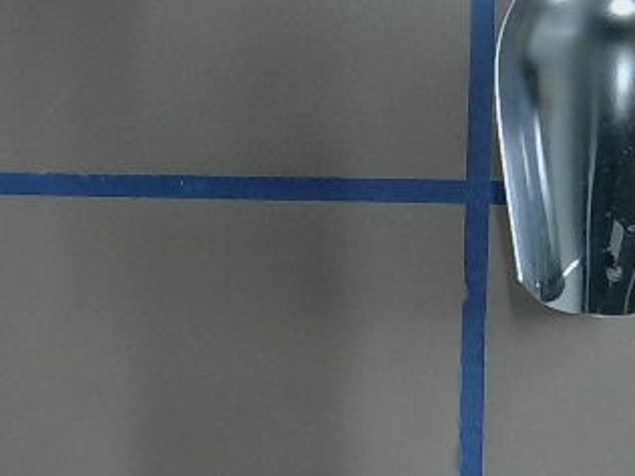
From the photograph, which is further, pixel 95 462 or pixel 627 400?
pixel 95 462

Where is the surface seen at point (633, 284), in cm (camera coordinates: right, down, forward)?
(12.3, 1.8, 36.0)

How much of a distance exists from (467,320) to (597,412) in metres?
0.065

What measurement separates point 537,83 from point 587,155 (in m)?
0.034

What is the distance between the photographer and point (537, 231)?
0.365m

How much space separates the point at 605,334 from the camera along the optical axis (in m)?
0.379

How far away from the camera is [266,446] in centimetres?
39.4

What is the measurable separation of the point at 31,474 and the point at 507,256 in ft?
0.740

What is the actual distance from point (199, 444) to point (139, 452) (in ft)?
0.088

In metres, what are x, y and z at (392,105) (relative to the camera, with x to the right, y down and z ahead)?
(0.032, -0.056, 0.393)

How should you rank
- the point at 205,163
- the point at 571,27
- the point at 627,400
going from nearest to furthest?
the point at 571,27 → the point at 627,400 → the point at 205,163

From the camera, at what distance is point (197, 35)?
0.404 meters

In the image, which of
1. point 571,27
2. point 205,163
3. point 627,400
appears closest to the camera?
point 571,27

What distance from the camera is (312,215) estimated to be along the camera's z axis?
396mm

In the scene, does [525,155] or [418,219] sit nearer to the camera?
[525,155]

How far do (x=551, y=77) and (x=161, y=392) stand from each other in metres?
0.207

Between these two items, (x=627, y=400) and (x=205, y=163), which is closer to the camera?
(x=627, y=400)

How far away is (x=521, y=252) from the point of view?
36.2 cm

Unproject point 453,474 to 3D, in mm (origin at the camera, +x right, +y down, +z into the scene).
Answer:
(56, 98, 385)

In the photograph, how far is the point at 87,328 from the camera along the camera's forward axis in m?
0.405

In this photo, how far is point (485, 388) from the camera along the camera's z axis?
384 mm

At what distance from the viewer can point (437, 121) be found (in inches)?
15.39

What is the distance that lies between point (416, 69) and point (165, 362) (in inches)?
6.50
